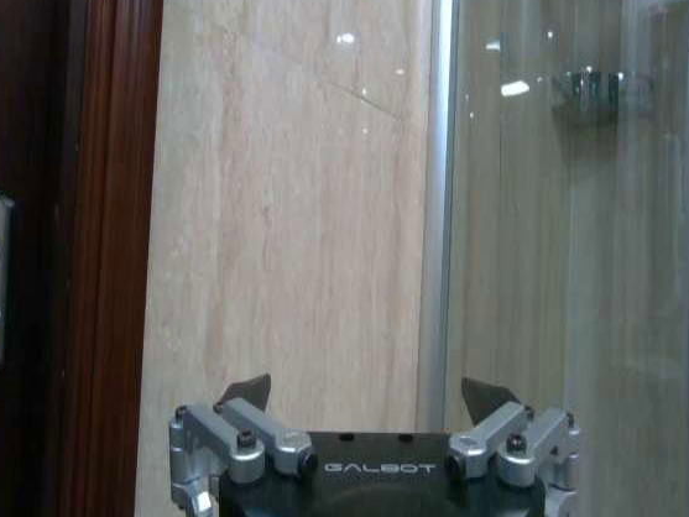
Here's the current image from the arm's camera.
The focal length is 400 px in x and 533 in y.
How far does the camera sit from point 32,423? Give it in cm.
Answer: 39.7 centimeters
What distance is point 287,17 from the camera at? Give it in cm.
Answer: 53.1 centimeters
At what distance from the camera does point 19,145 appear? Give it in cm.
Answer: 40.7 centimeters
